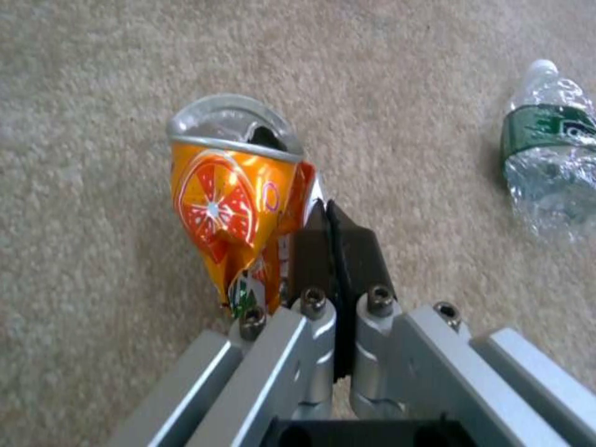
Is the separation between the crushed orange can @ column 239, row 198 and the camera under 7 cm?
nope
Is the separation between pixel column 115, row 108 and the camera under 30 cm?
yep
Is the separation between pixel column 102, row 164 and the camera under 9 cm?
nope
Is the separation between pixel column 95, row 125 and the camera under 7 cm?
nope
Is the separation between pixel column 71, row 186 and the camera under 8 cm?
nope
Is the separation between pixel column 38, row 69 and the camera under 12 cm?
nope
